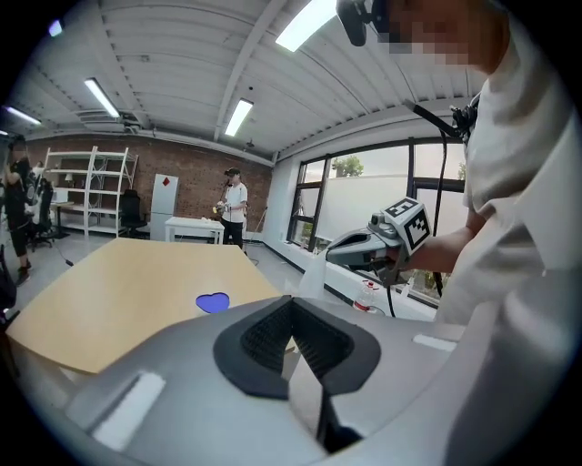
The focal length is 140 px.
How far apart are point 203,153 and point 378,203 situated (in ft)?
14.68

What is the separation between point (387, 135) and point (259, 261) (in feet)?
11.45

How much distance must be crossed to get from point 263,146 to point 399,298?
15.475 feet

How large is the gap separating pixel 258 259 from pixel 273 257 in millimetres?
492

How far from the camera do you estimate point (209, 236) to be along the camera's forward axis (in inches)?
146.71

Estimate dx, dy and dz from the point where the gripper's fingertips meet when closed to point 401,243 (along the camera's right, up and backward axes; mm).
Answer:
(172, 32, -74)

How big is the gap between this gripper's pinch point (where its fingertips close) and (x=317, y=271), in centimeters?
13.6

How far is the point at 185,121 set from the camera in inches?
92.26

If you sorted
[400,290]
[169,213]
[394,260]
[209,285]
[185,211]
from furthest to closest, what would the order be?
[185,211] > [169,213] > [400,290] > [209,285] > [394,260]

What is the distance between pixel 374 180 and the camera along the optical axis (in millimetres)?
2073

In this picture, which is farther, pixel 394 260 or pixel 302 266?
pixel 302 266

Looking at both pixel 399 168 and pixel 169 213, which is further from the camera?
pixel 169 213

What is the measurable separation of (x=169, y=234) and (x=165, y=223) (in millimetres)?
161

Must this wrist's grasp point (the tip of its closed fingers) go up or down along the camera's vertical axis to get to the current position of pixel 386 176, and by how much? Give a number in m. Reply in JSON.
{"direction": "up", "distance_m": 0.944}

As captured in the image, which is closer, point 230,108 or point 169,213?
point 230,108

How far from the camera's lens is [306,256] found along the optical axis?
283.3 cm

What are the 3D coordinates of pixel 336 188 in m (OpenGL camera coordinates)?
(0.984, 0.882, -2.759)

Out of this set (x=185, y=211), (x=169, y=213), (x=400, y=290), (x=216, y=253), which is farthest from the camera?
(x=185, y=211)

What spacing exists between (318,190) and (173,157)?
4.02 meters

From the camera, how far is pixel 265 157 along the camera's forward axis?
426.0 cm

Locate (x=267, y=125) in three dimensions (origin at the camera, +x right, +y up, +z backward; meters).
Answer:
(-0.486, 2.356, -2.607)

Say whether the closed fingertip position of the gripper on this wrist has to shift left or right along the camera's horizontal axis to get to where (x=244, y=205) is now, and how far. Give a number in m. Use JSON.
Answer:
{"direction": "left", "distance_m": 0.834}

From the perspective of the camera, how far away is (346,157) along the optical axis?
2.58m

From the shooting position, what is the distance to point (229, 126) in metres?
2.14

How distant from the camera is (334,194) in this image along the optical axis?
2793mm

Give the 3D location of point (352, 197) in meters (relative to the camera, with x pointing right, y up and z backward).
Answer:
(1.186, 0.614, -2.423)

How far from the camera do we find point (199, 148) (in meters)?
3.13
